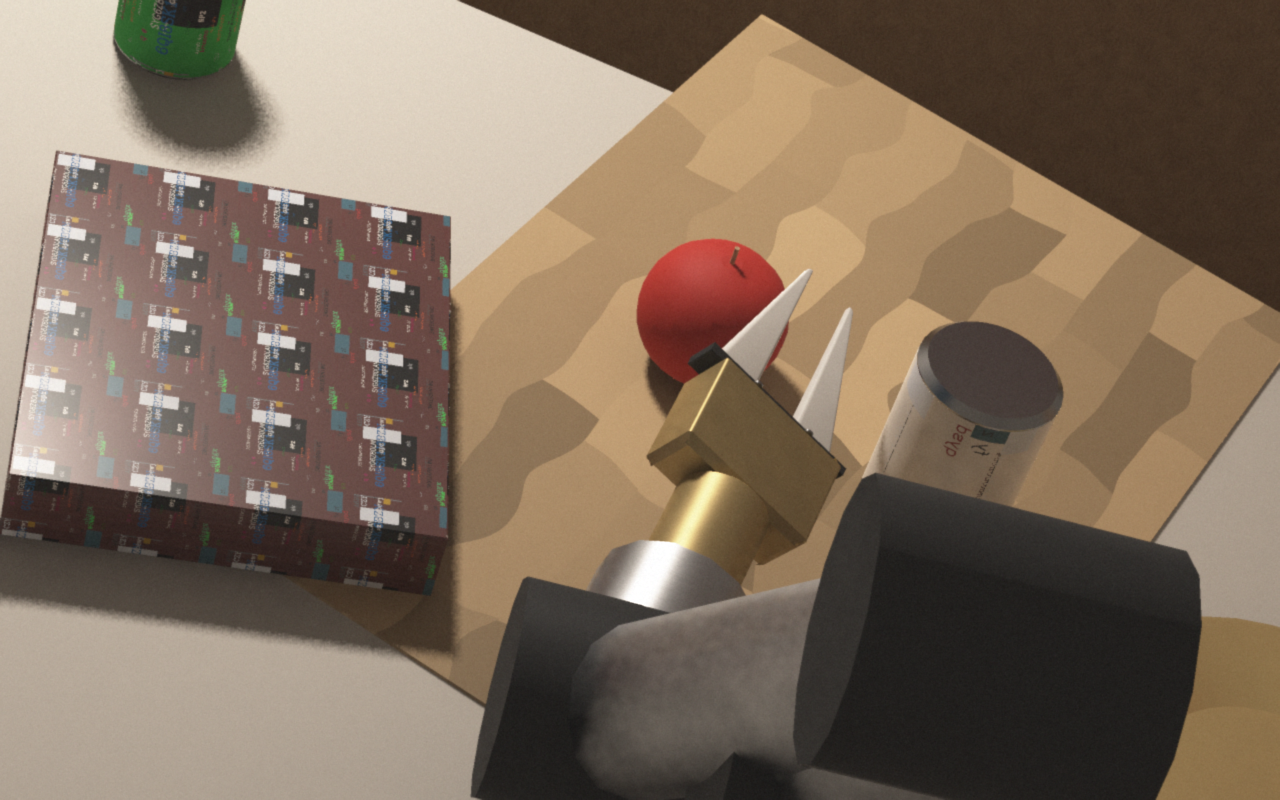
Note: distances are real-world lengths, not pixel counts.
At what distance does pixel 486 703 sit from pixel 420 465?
0.143 metres

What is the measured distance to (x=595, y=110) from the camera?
1772mm

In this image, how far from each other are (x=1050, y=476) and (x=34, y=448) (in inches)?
21.04

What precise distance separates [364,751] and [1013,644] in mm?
498

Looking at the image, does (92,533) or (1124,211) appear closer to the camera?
(92,533)

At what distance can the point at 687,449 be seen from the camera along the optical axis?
4.673ft

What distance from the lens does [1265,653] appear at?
5.175 ft

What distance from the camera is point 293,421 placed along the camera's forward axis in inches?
58.27

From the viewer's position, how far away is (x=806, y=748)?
3.327 ft

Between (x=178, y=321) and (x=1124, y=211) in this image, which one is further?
(x=1124, y=211)

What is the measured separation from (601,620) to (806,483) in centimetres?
17.4

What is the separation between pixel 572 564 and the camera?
4.977ft

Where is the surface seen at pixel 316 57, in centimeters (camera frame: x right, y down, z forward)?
(-17.8, -18.8, 174.3)

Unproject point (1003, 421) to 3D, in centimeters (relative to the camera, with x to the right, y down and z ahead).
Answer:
(17.2, 1.0, 150.2)

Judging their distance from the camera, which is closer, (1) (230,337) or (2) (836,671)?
(2) (836,671)

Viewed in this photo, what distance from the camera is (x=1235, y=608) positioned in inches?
63.59

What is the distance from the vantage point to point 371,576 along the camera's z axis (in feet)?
4.815
